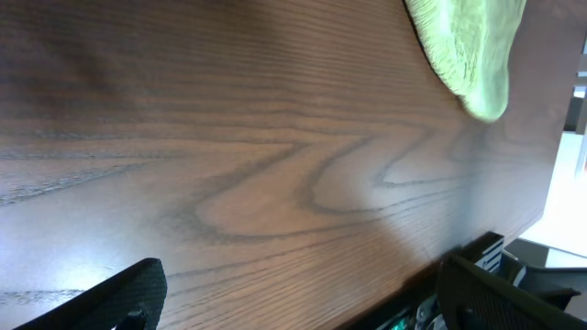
[request] The gripper must shift which way to line up with the green cloth at column 465, row 27, left or right?
[reply] Right, judging by the image.
[request] How far away along the pointing direction is the green cloth at column 465, row 27 from the gripper fingertips (inches)?
[reply] Approximately 11.5 inches.
[request] Q: Based on the wrist camera image, which vertical direction must the end effector shift to point directly at the green cloth at column 465, row 27?
[reply] Should be up.
